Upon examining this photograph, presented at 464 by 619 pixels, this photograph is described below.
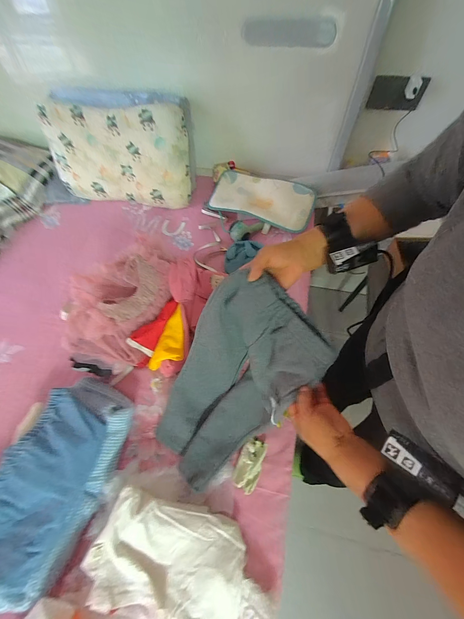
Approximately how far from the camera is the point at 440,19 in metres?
0.704

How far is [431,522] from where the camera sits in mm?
240

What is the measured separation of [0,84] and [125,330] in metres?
1.086

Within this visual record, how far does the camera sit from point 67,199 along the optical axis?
107.1 centimetres

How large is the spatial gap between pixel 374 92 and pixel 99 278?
110.2 cm

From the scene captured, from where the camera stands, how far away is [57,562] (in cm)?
47.7

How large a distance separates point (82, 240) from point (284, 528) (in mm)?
1171

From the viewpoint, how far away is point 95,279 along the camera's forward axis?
618mm

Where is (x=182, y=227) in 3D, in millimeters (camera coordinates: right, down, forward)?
(-204, -341, 983)

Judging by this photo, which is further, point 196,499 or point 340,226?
point 196,499

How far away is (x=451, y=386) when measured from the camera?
0.581 ft

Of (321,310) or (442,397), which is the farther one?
(321,310)

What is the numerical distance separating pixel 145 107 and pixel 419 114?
958 millimetres

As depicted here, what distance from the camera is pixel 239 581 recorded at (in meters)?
0.467

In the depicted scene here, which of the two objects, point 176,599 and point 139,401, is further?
point 139,401

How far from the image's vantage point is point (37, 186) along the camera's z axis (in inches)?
40.12

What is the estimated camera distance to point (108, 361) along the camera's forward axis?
0.614 meters

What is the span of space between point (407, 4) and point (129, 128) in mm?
881

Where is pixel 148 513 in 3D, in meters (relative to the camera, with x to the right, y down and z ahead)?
(-0.172, 0.422, 0.491)

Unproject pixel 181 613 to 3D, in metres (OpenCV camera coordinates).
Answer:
(-0.091, 0.545, 0.425)

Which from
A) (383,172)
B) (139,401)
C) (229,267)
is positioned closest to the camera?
(139,401)

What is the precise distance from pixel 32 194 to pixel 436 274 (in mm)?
1391

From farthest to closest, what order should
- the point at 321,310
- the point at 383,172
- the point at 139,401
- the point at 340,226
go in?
the point at 383,172 > the point at 321,310 > the point at 139,401 > the point at 340,226
